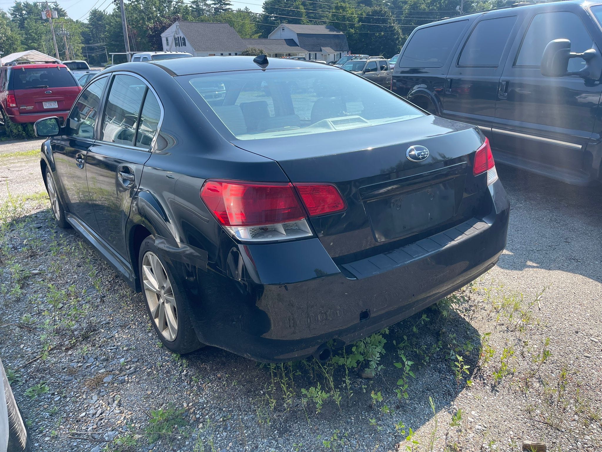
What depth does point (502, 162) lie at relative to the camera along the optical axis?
553cm

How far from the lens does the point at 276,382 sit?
104 inches

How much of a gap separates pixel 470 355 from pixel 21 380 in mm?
2667

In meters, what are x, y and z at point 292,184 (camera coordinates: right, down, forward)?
(-0.04, -0.18, 2.08)

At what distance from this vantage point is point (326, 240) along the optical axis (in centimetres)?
214

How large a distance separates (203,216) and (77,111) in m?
2.80

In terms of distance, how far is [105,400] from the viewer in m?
2.59

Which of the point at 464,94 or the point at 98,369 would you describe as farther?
the point at 464,94

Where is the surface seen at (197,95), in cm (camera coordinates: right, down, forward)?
(-59, -74, 268)

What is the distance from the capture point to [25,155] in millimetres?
10523

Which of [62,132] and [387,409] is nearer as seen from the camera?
[387,409]

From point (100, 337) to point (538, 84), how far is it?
4.87 metres

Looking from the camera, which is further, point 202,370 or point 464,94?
point 464,94

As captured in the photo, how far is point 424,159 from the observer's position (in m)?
2.39

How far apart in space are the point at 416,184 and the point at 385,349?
1097mm

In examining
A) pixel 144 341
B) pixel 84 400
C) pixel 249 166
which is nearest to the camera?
pixel 249 166

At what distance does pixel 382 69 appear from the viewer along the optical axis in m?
25.5

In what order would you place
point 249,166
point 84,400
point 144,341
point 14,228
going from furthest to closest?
1. point 14,228
2. point 144,341
3. point 84,400
4. point 249,166

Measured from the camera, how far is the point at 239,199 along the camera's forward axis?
2.10m

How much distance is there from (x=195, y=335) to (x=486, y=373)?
65.0 inches

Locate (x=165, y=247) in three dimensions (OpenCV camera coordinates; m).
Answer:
(-0.73, 0.12, 2.53)

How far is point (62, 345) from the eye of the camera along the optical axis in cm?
313

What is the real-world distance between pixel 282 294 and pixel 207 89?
1.39 m
